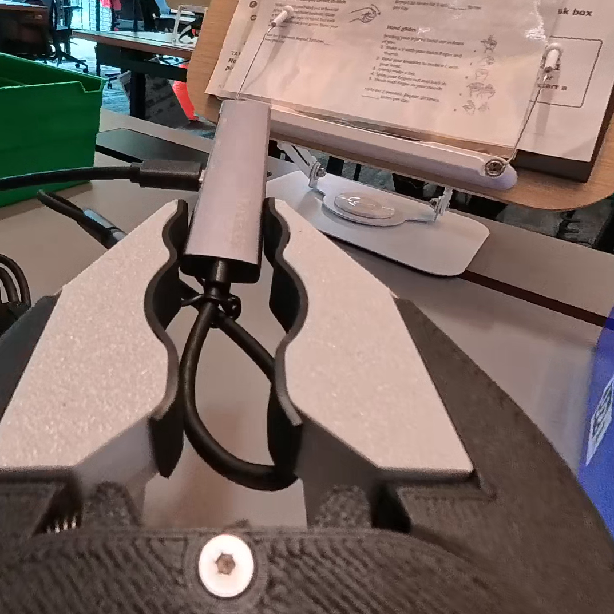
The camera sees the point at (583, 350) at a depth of 354 millimeters.
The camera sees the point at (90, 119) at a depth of 384 millimeters.
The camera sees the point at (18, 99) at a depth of 306 millimeters.
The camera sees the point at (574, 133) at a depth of 316 millimeters.
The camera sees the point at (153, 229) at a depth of 107 millimeters.
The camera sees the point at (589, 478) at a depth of 223 millimeters.
